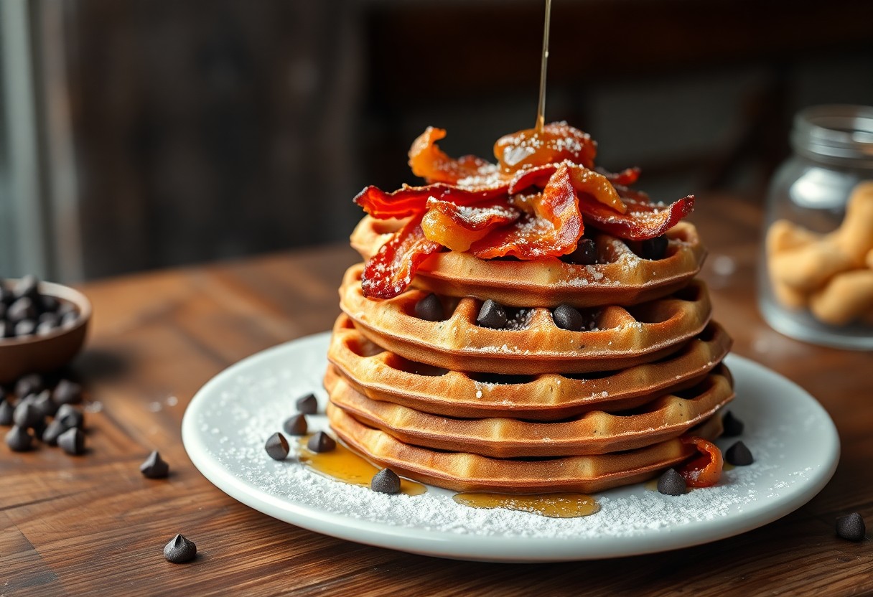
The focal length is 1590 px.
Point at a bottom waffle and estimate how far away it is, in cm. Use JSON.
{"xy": [512, 471], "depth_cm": 56.6}
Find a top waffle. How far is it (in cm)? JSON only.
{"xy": [553, 270], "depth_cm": 56.9}
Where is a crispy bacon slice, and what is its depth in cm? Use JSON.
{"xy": [419, 198], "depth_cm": 59.7}
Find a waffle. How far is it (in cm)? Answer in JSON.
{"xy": [541, 434], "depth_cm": 56.4}
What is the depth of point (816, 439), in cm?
61.3
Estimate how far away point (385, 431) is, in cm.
59.0
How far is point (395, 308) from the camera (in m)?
0.586
